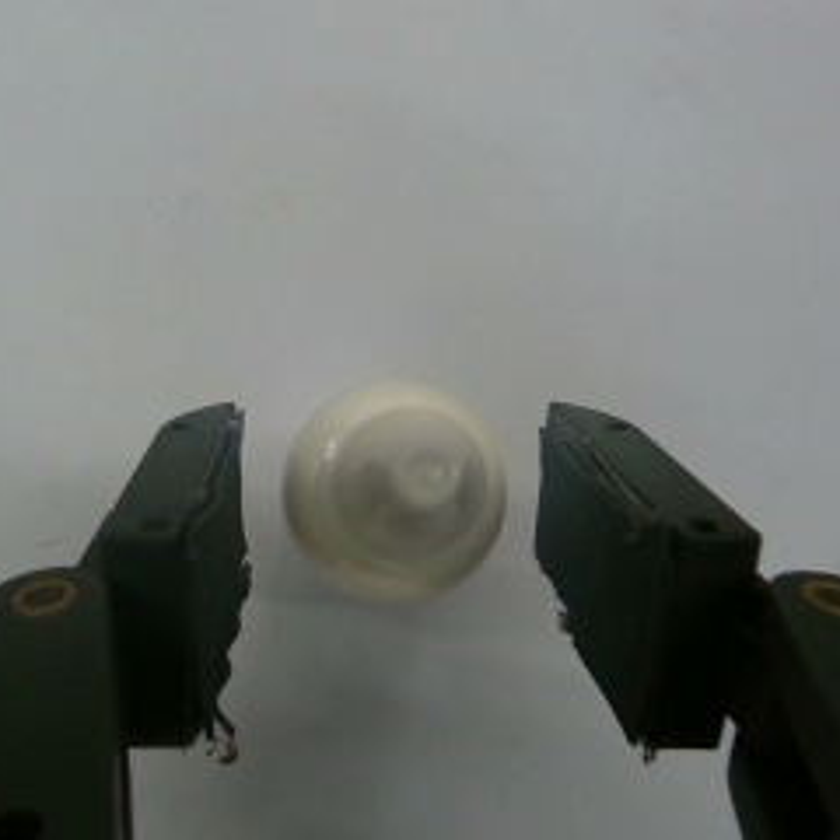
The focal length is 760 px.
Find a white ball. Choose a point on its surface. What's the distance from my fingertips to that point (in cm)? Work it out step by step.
Where the fingertips would meet: at (387, 463), depth ≈ 11.2 cm
White ball: at (393, 481), depth ≈ 13.0 cm
Forward = object depth − fingertip depth = 13.0 − 11.2 = 1.8 cm
Right of the fingertips ≈ 0.2 cm
Down from the fingertips ≈ 0.4 cm
Total distance = √(forward² + right² + down²) = √(1.8² + 0.2² + 0.4²) = 1.9 cm
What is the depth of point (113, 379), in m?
0.15
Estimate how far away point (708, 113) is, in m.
0.16
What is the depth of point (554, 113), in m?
0.16
